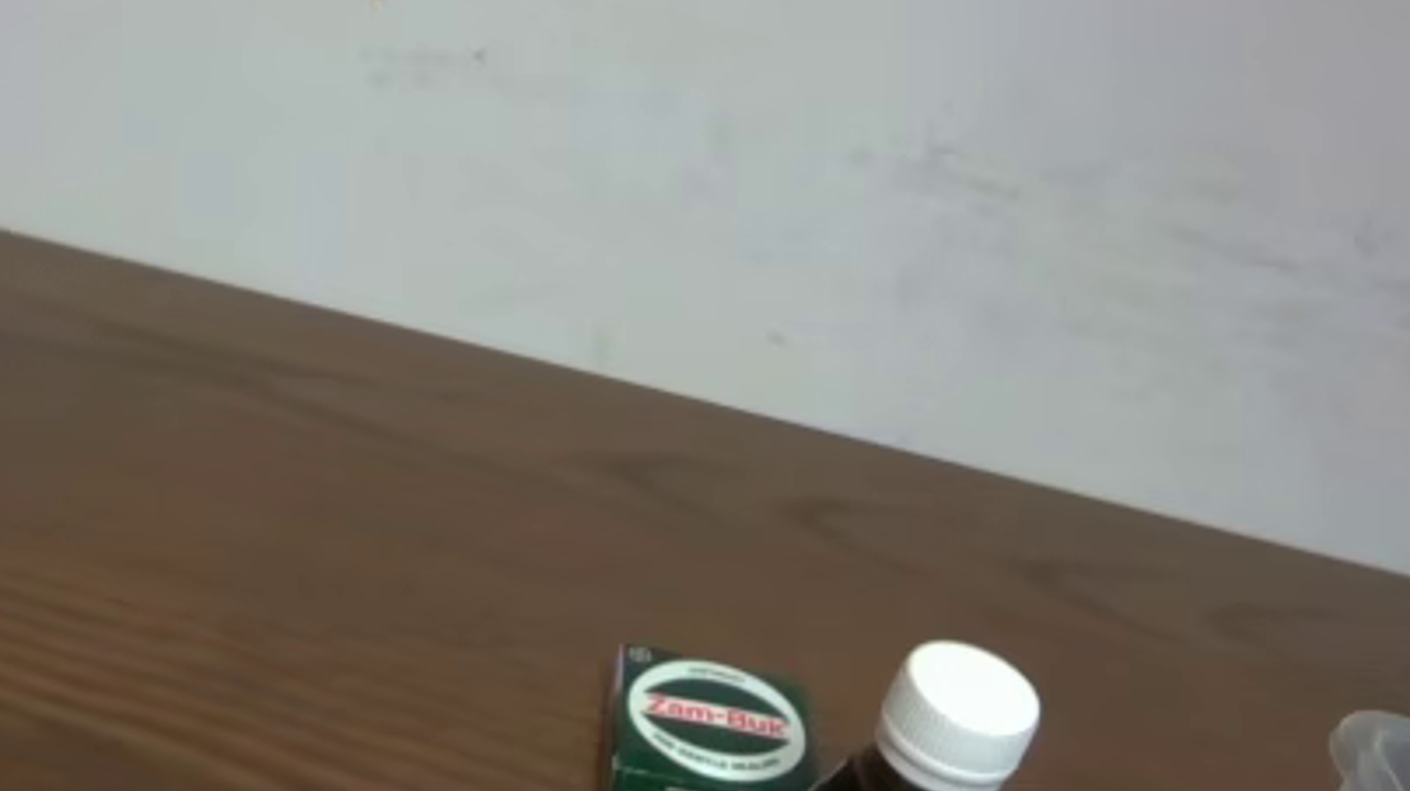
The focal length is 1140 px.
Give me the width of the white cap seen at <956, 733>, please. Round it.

About 3 cm.

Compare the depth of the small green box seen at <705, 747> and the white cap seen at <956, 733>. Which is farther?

The small green box.

